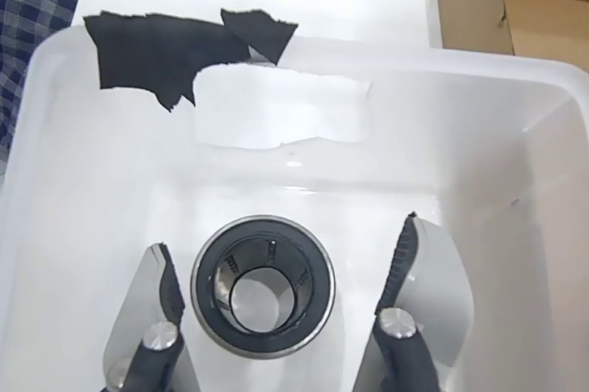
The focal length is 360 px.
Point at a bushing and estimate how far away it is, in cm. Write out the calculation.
Pixel: (207, 296)
Opposite edges: (263, 215), (263, 359)
Size in pixels = 359 − 215 = 144 px
Real size ≈ 5.0 cm
Distance = focal length × real size ÷ size in pixels = 360 × 5.0 ÷ 144 = 12.5 cm
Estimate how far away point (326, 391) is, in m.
0.18
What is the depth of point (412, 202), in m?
0.21
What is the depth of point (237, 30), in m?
0.11
